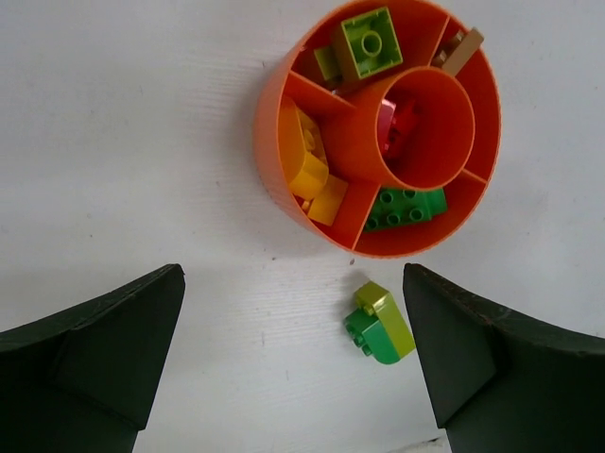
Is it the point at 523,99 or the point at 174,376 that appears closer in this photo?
the point at 174,376

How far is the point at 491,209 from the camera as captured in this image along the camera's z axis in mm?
366

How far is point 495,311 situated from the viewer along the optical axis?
0.301 feet

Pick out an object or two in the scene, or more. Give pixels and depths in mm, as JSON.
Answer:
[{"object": "yellow bricks", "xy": [307, 170], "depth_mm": 213}, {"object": "cup", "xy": [444, 105], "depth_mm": 208}]

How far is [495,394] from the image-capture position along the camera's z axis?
0.079 metres

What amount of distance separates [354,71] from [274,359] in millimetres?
234

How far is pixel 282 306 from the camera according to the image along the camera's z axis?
31.0cm

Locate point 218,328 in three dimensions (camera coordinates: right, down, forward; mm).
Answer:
(-69, 78, 295)

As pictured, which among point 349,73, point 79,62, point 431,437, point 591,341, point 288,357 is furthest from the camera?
point 431,437

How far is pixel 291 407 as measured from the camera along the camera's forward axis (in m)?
0.330

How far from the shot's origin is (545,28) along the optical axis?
35.0 centimetres

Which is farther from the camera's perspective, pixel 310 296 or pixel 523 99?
pixel 523 99

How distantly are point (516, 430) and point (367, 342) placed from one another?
0.238 metres

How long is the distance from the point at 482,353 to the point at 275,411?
0.282 m

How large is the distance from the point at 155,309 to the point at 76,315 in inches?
1.32

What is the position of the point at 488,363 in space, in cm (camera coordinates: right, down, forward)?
(4.1, 3.0, 8.2)

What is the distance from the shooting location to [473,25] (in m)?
0.323

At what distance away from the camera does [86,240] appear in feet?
0.827
